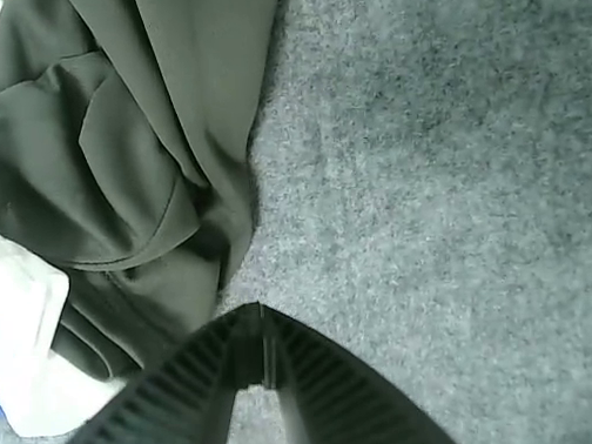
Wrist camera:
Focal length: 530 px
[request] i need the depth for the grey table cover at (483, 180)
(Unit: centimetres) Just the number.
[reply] 20.0
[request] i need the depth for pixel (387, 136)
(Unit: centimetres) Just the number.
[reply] 20.2
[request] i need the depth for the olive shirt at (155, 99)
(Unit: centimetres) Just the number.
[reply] 18.1
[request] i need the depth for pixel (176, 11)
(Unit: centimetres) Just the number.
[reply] 17.1
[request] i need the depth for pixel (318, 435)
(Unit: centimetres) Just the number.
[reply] 8.8
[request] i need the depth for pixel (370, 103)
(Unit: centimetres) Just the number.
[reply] 20.1
